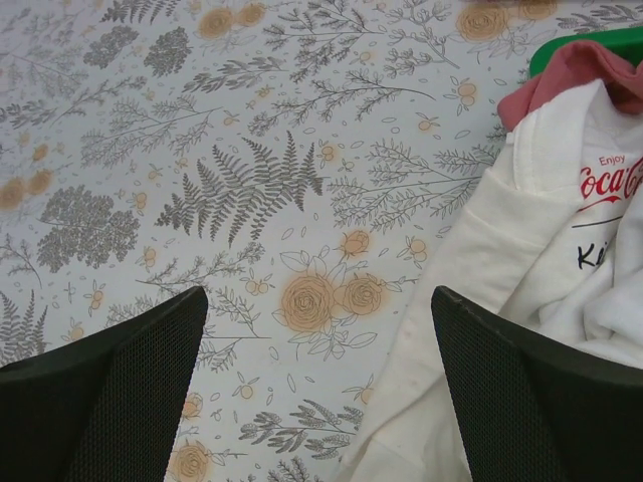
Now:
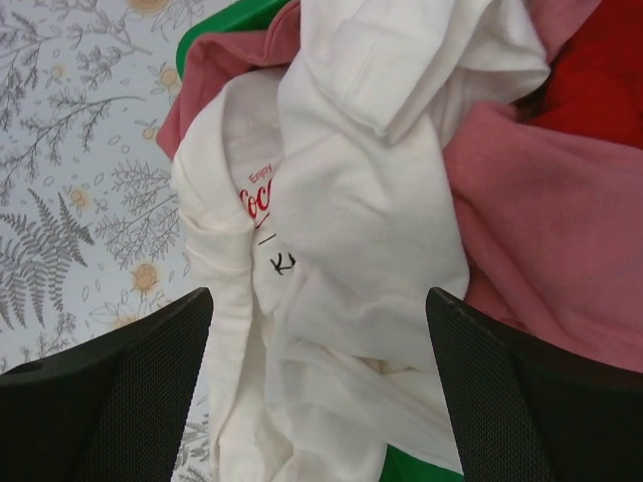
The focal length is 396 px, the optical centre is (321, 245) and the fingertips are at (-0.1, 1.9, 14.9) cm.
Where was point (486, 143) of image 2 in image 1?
out of view
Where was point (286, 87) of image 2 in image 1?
out of view
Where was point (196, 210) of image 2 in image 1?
[522, 169]
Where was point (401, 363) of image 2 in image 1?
out of view
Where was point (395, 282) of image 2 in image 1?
out of view
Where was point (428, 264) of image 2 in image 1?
out of view
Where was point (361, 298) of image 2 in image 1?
out of view
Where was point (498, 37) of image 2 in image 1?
out of view
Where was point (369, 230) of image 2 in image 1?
out of view
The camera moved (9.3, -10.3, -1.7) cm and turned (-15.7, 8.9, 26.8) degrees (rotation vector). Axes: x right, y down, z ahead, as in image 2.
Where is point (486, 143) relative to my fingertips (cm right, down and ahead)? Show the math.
Same point in image 1: out of view, so can't triangulate
Depth ≈ 13.2 cm
Right of the camera = (x - centre x) × depth / focal length = (486 - 321) × 13.2 / 396 = 5.5 cm
Down from the camera = (y - centre y) × depth / focal length = (143 - 245) × 13.2 / 396 = -3.4 cm
Offset = (right, down, depth) - fingertips = (5.5, -3.4, 13.2) - (-0.1, 1.9, 14.9) = (5.6, -5.3, -1.7) cm
Between the fingers? no
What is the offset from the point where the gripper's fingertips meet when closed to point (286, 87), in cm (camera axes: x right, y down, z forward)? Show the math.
Same point in image 1: out of view, so can't triangulate
Depth ≈ 15.9 cm
Right of the camera = (x - centre x) × depth / focal length = (286 - 321) × 15.9 / 396 = -1.4 cm
Down from the camera = (y - centre y) × depth / focal length = (87 - 245) × 15.9 / 396 = -6.3 cm
Offset = (right, down, depth) - fingertips = (-1.4, -6.3, 15.9) - (-0.1, 1.9, 14.9) = (-1.3, -8.2, 1.0) cm
Between the fingers? no
